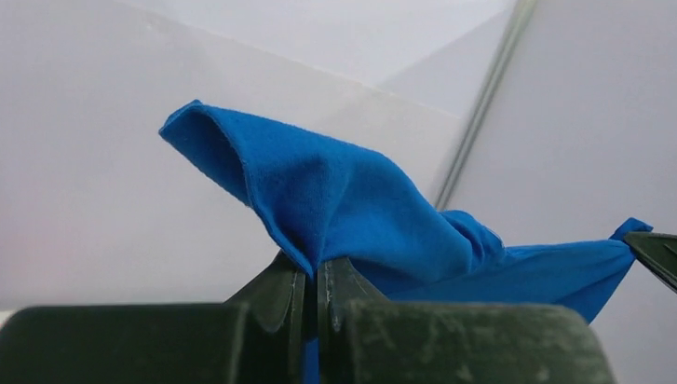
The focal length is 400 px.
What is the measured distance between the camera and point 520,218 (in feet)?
3.368

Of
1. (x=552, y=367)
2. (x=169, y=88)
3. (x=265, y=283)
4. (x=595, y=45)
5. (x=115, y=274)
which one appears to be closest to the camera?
(x=552, y=367)

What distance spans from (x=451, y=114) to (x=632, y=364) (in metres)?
0.666

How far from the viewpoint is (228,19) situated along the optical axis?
0.721 m

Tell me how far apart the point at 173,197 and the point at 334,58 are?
0.445m

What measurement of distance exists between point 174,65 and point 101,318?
0.769 metres

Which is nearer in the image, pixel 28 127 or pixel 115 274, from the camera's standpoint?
pixel 28 127

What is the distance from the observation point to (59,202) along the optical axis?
70.4cm

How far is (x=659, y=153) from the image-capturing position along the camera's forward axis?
32.20 inches

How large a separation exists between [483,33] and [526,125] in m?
0.258

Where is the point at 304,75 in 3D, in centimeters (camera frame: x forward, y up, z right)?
(83.6, 24.4, -7.3)

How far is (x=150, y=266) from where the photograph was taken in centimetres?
83.9

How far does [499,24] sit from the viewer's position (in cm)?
104.4

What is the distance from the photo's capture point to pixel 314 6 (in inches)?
30.99

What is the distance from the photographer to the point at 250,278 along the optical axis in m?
0.976

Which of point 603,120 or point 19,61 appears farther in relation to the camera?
point 603,120

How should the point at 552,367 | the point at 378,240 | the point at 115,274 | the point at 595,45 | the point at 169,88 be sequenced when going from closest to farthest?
the point at 552,367 < the point at 378,240 < the point at 169,88 < the point at 115,274 < the point at 595,45

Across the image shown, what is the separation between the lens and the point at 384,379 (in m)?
0.031

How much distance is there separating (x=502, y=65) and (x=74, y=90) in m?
1.009

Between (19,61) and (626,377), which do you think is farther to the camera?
(626,377)

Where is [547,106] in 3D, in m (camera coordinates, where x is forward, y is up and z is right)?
(1.009, 0.210, 0.512)

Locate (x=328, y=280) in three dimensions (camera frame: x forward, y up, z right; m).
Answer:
(0.095, -0.021, -0.003)

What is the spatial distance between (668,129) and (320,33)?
71.0 cm
